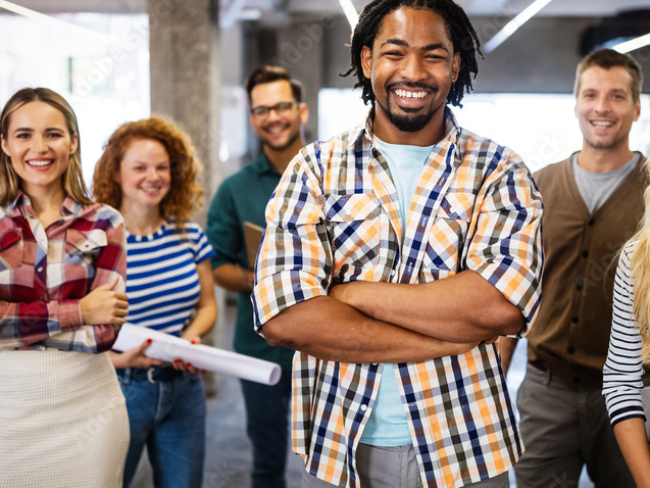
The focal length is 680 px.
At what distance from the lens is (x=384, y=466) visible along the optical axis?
5.10ft

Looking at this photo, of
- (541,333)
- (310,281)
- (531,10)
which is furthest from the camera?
(531,10)

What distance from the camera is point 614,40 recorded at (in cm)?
769

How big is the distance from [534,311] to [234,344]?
1.55 meters

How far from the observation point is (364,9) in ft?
5.78

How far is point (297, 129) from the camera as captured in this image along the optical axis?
2.86m

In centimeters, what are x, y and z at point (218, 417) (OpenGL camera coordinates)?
(-73, -120, -486)

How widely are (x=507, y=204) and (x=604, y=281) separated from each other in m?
0.83

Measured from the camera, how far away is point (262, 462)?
8.97ft

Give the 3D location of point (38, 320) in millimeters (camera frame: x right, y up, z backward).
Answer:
(-726, -192, -1822)

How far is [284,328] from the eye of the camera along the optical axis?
151cm

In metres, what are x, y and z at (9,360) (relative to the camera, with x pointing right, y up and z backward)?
(-0.81, -0.30, -1.86)

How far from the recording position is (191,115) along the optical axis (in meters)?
5.28

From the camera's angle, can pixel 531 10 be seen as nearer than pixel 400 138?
No

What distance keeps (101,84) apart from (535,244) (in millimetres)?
3282

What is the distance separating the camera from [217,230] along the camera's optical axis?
287 centimetres

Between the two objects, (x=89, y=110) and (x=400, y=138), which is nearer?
(x=400, y=138)

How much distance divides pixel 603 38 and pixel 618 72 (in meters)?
6.52

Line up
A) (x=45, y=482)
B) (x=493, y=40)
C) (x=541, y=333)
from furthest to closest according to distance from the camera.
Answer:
1. (x=493, y=40)
2. (x=541, y=333)
3. (x=45, y=482)

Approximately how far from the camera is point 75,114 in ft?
6.61

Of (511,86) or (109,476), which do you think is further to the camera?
(511,86)

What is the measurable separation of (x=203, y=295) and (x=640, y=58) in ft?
29.5

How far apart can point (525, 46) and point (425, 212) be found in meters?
9.36
